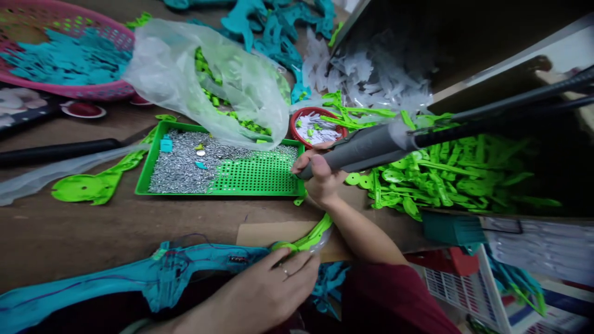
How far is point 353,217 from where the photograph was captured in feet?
0.810

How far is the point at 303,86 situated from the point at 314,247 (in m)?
0.494

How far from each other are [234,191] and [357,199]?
29.0 centimetres

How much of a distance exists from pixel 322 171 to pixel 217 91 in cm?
29.0

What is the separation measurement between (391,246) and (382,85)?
0.544 metres

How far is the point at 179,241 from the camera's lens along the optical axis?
0.722 ft

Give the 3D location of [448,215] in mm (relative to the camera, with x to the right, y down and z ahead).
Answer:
(412, 160, 379)

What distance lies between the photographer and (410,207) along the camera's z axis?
1.193 feet

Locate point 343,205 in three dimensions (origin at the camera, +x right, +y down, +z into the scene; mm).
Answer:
(89, 81, 243)

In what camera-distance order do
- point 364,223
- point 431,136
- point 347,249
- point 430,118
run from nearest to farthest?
point 431,136
point 364,223
point 347,249
point 430,118

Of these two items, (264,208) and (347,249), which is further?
(347,249)

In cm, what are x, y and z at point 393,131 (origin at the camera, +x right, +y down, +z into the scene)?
(7.6, -3.6, 10.6)

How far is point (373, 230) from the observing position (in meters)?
0.257

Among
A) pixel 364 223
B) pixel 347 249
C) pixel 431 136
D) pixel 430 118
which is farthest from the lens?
pixel 430 118

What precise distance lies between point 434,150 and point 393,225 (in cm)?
29.4

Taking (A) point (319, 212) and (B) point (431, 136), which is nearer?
(B) point (431, 136)

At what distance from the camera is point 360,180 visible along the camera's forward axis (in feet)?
1.211

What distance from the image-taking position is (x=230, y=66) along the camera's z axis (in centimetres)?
26.8

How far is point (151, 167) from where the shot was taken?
0.213 m

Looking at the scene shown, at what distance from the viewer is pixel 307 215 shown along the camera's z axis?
1.002ft

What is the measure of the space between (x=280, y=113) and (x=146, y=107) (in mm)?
239

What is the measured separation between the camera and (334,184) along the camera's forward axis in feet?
0.622
